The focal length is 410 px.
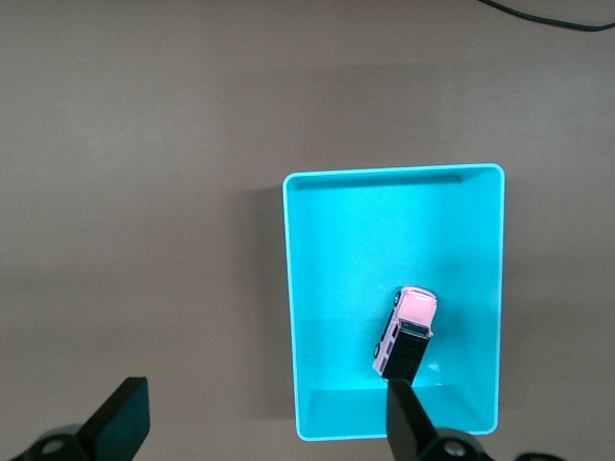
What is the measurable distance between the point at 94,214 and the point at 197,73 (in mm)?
235

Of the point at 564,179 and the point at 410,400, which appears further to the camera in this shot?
the point at 564,179

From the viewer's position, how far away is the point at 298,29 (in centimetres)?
52.1

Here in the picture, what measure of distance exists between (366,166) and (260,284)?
215 mm

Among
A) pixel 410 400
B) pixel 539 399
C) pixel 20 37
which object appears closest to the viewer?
pixel 410 400

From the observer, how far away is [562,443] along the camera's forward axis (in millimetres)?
598

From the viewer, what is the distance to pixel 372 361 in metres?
0.58

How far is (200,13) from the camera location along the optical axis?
1.696 feet

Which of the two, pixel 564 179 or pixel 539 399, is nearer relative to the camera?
pixel 564 179

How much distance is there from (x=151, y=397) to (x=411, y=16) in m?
0.63

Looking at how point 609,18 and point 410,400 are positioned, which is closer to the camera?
point 410,400

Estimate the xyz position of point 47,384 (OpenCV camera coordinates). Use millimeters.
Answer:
(-380, 226, 576)

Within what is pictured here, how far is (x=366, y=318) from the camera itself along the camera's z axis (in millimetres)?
572

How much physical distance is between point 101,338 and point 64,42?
400 millimetres

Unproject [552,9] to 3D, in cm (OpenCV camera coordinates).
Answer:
(30.8, -27.8, 52.3)

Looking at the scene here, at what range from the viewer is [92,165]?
0.54m

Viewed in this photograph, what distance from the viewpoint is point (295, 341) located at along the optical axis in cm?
46.4

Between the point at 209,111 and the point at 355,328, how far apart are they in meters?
0.36

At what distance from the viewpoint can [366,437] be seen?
0.49m

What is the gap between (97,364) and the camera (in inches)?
22.57

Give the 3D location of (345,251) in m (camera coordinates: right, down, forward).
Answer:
(0.052, 0.028, 0.558)

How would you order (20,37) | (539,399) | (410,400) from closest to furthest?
(410,400) < (20,37) < (539,399)

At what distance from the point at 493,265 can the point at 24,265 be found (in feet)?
2.01
